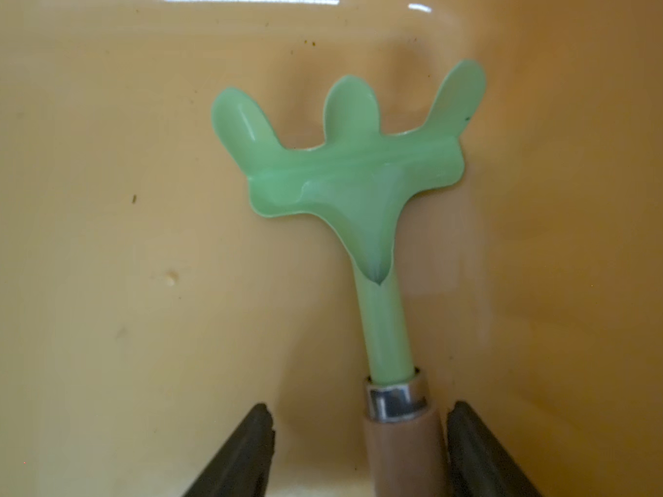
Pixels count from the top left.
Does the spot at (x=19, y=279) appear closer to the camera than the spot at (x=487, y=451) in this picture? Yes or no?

no

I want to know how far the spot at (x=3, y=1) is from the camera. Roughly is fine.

12 centimetres

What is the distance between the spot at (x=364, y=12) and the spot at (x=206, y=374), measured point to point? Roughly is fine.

13 centimetres

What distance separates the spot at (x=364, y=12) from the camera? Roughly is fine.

11 centimetres

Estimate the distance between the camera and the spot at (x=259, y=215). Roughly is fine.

11 centimetres

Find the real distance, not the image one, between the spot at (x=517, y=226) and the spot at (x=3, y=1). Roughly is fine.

18 centimetres

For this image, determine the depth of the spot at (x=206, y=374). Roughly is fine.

11 centimetres

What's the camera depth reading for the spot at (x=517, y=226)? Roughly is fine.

10 centimetres

